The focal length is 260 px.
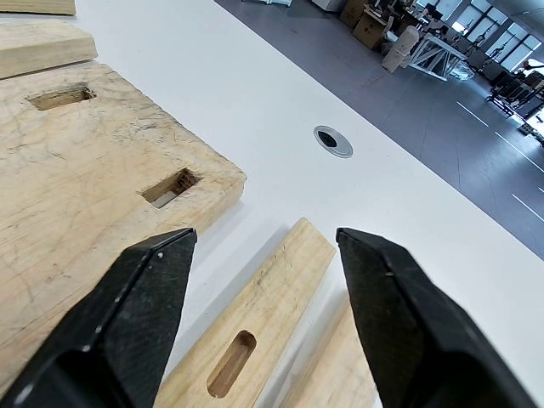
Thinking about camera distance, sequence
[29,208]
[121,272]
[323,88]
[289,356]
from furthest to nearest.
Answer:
[323,88] > [289,356] > [29,208] > [121,272]

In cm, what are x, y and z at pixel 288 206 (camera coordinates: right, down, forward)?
(1.7, -1.1, 21.7)

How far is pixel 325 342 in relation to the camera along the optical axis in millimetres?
143

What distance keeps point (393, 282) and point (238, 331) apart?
0.083 metres

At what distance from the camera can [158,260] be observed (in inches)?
2.87

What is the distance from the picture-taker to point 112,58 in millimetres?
233

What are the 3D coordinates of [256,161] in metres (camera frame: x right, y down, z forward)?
(-0.012, -0.054, 0.236)

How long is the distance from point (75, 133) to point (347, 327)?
18.7cm

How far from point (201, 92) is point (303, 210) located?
0.160 m

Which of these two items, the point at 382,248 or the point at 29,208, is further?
the point at 29,208

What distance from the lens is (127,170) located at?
0.142 m

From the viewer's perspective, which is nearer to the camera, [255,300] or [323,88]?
[255,300]

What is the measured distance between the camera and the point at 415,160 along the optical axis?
0.384 m

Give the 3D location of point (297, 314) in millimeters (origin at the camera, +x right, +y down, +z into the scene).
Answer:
(15, 50, 139)

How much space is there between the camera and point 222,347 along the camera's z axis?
115 mm

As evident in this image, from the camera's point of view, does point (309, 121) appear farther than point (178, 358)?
Yes

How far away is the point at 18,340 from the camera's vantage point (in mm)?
86

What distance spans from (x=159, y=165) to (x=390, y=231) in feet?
0.718

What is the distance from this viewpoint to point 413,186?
0.337 metres

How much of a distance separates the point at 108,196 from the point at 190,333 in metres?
0.080

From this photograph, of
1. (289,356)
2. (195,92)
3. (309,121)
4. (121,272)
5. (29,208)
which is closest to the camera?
(121,272)

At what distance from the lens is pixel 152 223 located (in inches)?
5.12

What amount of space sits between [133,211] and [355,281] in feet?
0.358
